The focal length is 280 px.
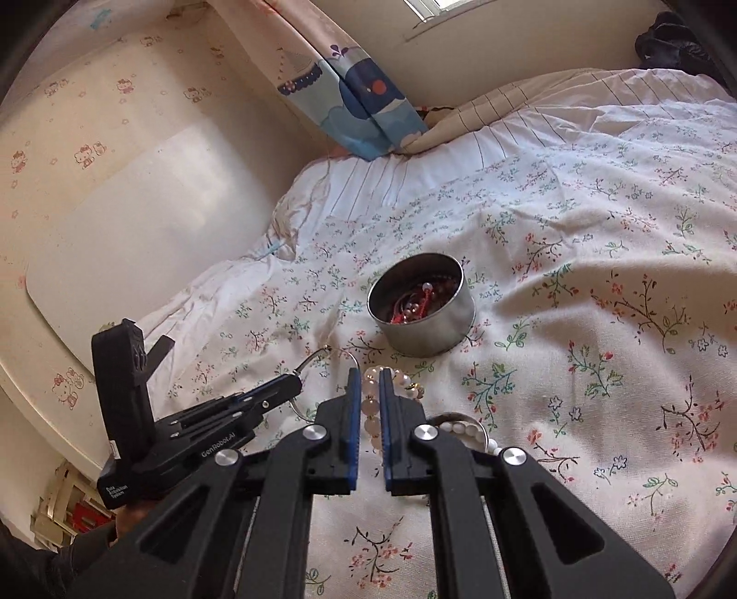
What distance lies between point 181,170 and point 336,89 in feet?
1.988

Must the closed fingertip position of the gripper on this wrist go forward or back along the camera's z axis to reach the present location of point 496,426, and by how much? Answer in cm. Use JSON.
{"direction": "forward", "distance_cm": 3.5}

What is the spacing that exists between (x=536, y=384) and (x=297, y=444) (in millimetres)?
163

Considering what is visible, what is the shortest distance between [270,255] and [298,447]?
2.361 ft

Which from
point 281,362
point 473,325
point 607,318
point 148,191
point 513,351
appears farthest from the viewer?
point 148,191

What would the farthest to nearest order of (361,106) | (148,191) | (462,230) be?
(361,106)
(148,191)
(462,230)

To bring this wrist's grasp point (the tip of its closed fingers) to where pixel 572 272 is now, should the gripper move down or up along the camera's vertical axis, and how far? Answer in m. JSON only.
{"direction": "up", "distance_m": 0.065}

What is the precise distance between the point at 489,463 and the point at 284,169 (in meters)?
1.237

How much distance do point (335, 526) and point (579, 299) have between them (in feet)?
0.804

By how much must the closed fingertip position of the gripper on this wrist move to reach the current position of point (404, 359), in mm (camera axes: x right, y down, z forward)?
(31, 12, 140)

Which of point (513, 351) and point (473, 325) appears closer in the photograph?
point (513, 351)

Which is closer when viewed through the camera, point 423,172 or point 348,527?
point 348,527

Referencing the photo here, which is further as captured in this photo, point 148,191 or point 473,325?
point 148,191

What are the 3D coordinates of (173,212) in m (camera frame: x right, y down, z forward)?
(-0.641, -0.317, 0.724)

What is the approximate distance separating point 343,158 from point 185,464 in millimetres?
985

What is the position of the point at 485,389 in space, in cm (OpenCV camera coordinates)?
(8.4, 5.8, 18.9)

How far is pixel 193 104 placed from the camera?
746mm

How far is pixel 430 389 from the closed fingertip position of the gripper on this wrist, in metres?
0.108

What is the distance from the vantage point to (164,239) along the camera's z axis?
70.1 cm

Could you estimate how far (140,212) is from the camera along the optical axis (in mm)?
636

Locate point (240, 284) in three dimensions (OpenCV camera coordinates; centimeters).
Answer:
(-29.1, -5.7, 59.0)

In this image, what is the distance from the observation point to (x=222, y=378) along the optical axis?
0.393 m

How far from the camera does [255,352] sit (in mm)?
448

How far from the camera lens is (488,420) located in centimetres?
17.2

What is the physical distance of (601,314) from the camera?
149mm

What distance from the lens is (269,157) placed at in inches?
39.67

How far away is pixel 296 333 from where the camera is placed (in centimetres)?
42.6
